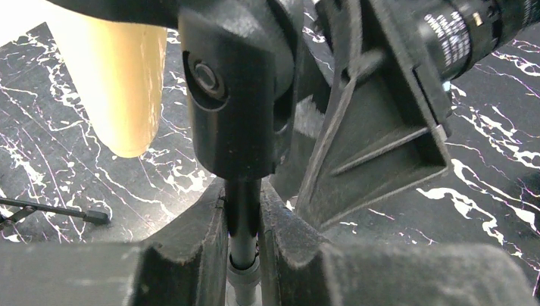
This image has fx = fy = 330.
**camera to pixel (418, 204) longer than camera to pixel (420, 5)? Write 1 for yes and 0 for no.**
1

**How far does pixel (235, 210) lie from the point of view of this shot? Tell me briefly.**
4.2 in, roughly.

**Pixel (157, 7) is how far from the camera? Tell me briefly.**
Maybe 2.6 in.

**Pixel (491, 120) — depth? Tell me briefly.**
I'd say 16.4 in.

**Answer this for the image: pixel (236, 108) closer to the camera than pixel (18, 107)? Write 1 for yes and 0 for no.**
1

